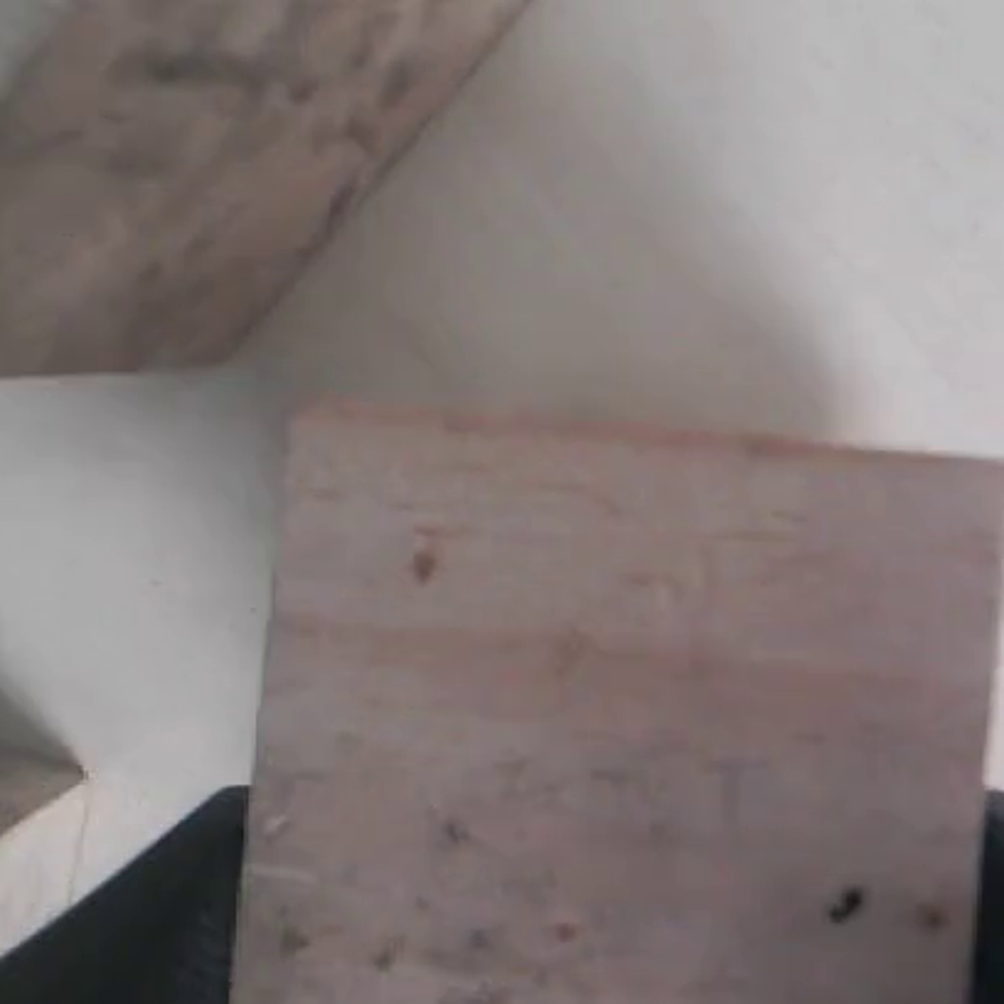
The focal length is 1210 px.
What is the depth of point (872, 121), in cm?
15.0
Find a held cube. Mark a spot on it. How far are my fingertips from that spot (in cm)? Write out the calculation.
Where the fingertips would meet: at (601, 862), depth ≈ 12.0 cm
Held cube: at (623, 786), depth ≈ 10.0 cm
Forward = object depth - fingertip depth = 10.0 - 12.0 = -2.0 cm
Right of the fingertips ≈ 0.2 cm
Down from the fingertips ≈ -1.2 cm
Distance = √(forward² + right² + down²) = √((-2.0)² + 0.2² + (-1.2)²) = 2.3 cm
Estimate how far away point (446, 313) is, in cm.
16.3
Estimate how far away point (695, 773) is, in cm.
10.0
